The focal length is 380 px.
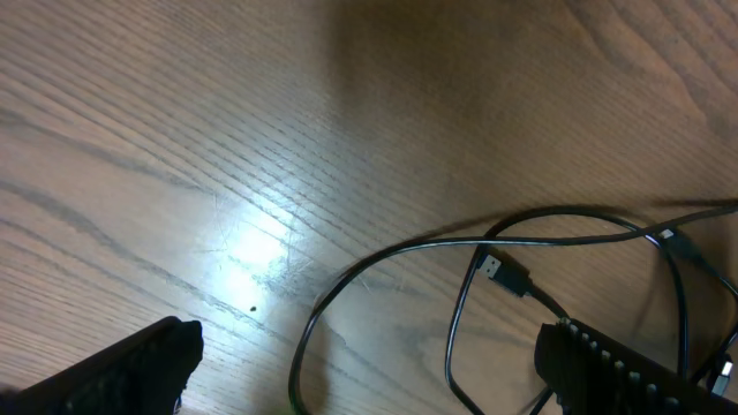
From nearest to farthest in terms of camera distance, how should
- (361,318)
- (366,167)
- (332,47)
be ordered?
(332,47)
(366,167)
(361,318)

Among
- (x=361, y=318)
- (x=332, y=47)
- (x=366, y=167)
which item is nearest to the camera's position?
(x=332, y=47)

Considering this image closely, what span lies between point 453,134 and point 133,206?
201 millimetres

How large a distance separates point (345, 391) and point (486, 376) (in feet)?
0.35

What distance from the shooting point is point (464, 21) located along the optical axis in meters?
0.21

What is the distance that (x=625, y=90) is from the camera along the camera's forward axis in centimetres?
22.2

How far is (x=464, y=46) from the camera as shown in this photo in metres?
0.21

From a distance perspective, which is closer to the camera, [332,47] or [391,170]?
[332,47]

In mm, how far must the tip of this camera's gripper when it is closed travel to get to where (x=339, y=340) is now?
181

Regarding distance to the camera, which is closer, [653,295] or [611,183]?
[611,183]

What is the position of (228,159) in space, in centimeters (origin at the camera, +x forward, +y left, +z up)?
(22.3, 8.5, 2.9)

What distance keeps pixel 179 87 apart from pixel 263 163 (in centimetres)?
6.2

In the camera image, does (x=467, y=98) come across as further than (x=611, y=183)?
No

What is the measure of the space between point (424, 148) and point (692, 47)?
165 mm

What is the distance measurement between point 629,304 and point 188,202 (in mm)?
309

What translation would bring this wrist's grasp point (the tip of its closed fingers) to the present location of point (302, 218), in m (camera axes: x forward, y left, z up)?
(0.141, 0.042, 0.027)

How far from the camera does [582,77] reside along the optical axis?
218mm

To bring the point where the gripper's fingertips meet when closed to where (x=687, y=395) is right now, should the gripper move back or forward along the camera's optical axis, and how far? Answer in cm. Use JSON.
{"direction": "back", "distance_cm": 3.6}

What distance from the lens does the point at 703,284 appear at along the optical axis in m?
0.27

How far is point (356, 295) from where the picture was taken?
0.25 m

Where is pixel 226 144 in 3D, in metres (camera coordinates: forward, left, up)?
(0.220, 0.086, 0.037)

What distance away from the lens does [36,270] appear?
0.782ft

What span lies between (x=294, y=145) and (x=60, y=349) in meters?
0.22

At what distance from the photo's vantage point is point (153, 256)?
239 mm

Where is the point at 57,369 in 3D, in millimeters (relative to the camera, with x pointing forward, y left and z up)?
(261, 221, -113)

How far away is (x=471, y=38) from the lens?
8.22 inches

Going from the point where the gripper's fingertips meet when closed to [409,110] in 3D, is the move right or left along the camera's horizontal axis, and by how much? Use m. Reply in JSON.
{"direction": "right", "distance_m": 0.023}
